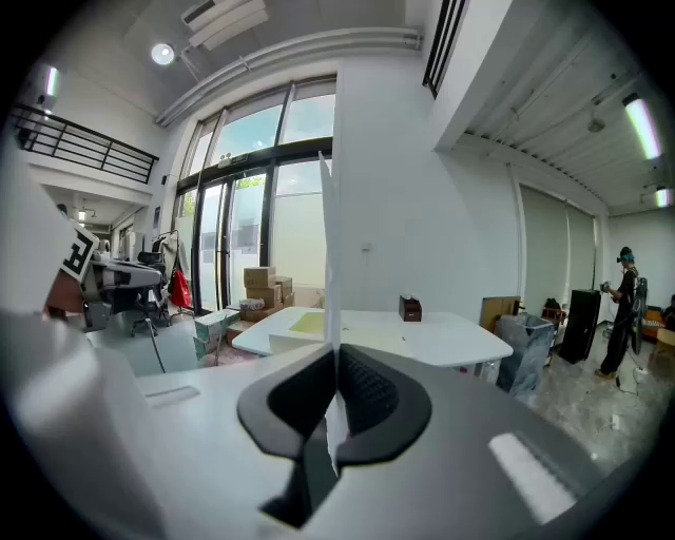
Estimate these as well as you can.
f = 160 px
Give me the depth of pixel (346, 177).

approx. 156.7 cm

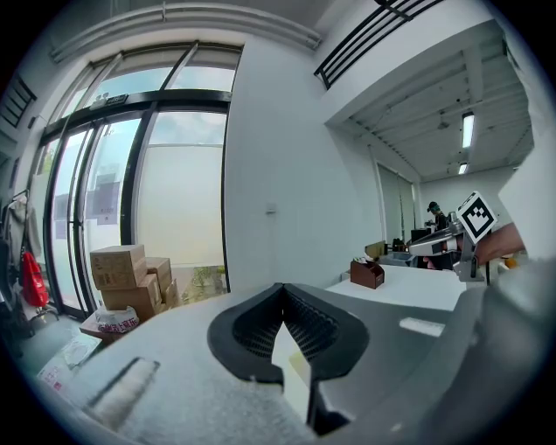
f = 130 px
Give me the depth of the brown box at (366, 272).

approx. 55.5 cm

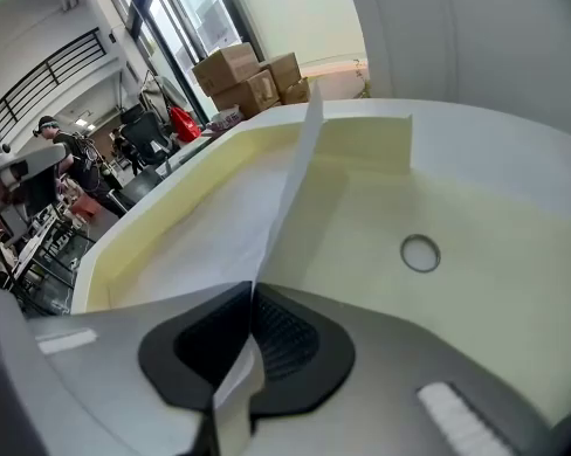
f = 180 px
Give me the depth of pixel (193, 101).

approx. 200.0 cm

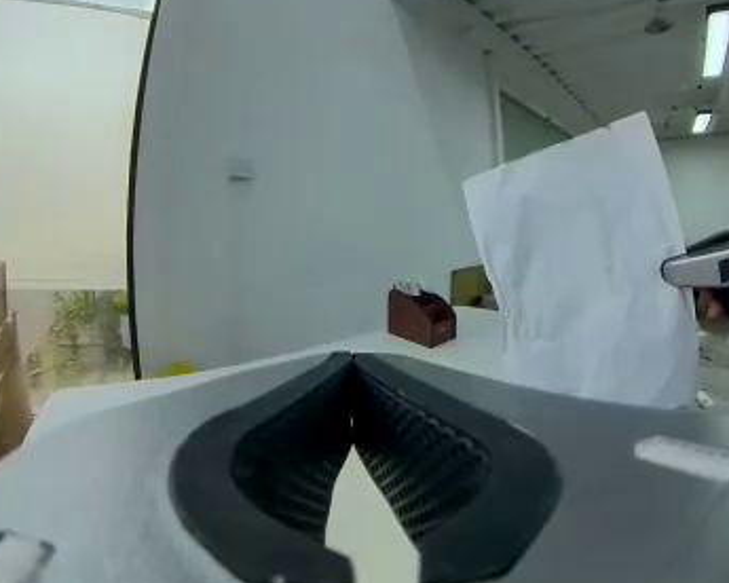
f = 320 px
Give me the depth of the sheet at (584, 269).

approx. 30.0 cm

